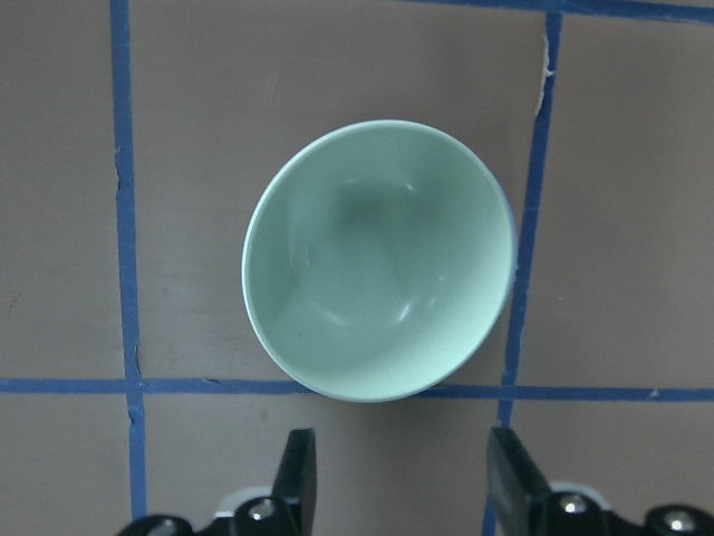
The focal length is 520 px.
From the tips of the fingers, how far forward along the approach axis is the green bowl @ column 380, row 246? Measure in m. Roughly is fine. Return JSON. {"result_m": 0.15}
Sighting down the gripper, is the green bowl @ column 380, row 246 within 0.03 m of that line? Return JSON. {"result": false}
